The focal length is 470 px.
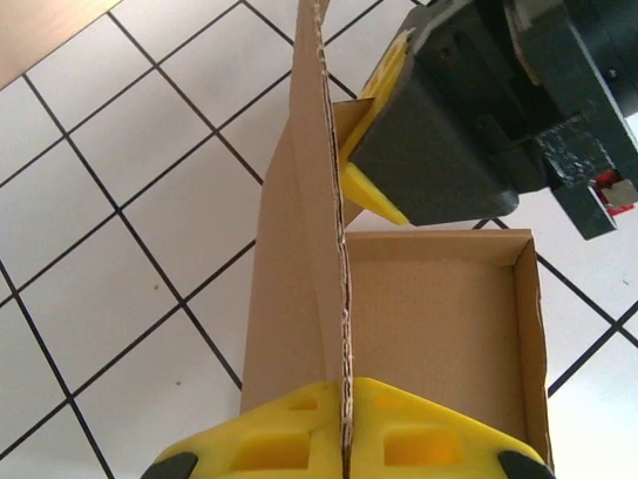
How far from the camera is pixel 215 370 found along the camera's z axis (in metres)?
0.312

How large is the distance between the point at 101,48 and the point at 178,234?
219 millimetres

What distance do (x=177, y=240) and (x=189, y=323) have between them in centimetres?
6.5

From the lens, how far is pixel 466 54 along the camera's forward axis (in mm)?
122

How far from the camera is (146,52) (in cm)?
42.6

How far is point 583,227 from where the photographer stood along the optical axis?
0.417 ft

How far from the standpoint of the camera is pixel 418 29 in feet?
0.476

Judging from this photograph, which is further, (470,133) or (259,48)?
(259,48)

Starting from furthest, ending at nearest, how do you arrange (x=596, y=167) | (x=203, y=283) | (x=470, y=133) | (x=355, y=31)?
(x=355, y=31) → (x=203, y=283) → (x=470, y=133) → (x=596, y=167)

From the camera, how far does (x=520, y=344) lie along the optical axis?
27.0 cm

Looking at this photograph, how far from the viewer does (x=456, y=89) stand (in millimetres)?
130

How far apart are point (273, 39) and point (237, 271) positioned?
0.209m

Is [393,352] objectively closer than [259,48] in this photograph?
Yes

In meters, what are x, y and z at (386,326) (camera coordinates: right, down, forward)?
(0.042, 0.054, 0.288)

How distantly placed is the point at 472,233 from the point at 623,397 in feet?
0.415

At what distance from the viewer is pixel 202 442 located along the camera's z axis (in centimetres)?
6.8

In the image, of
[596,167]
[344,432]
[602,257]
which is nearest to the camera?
[344,432]

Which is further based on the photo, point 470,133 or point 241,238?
point 241,238

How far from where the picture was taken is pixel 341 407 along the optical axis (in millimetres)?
75

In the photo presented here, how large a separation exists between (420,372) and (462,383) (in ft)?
0.082

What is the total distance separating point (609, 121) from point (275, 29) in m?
0.358

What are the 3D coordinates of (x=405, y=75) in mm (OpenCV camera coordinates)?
(24, -46, 129)

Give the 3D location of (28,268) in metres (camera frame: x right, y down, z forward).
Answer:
(-0.228, 0.023, 0.370)
